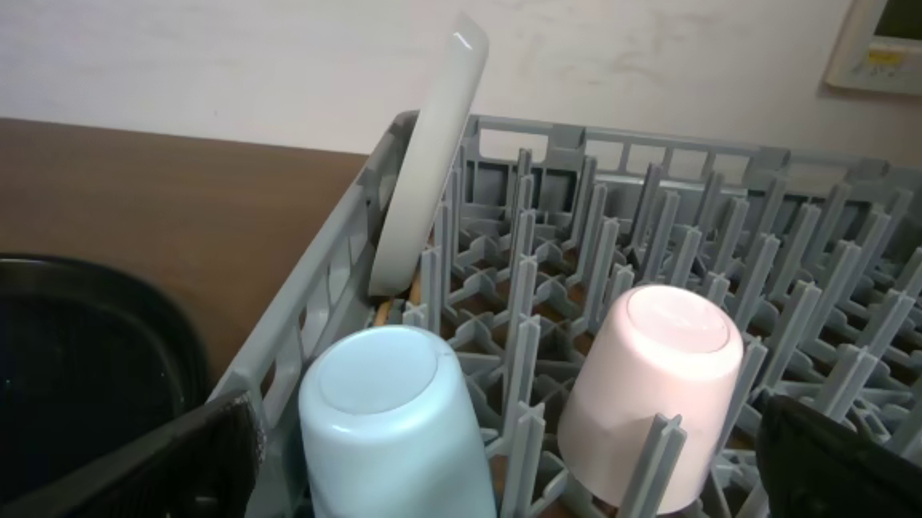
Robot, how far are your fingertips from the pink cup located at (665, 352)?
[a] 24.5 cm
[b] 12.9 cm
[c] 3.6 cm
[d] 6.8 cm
b
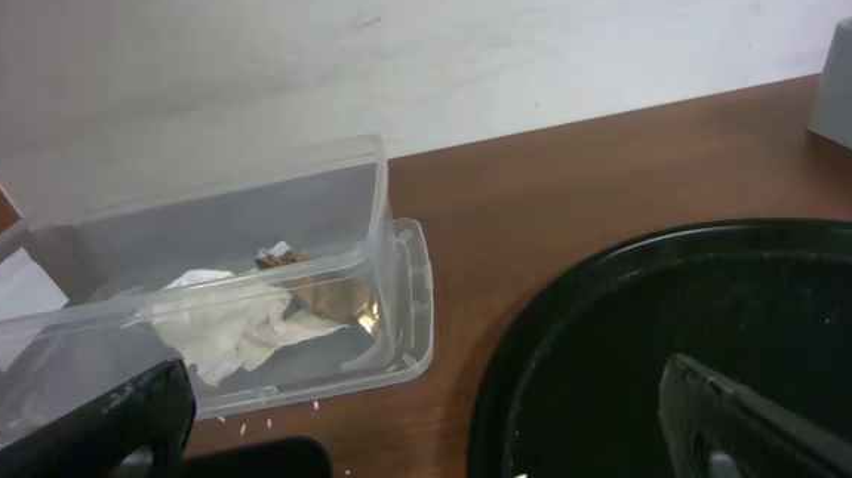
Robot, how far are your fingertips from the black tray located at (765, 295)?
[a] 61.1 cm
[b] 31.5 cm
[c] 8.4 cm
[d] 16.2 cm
b
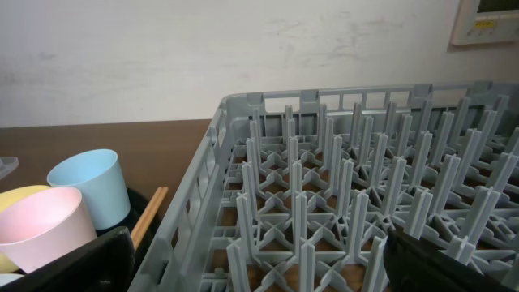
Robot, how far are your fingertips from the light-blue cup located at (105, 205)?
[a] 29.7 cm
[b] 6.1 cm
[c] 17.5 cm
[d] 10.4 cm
a
